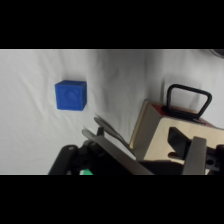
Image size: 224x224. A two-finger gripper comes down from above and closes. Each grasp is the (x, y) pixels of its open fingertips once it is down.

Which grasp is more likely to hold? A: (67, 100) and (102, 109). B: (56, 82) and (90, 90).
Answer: B

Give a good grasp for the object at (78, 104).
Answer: [[55, 95], [91, 94]]

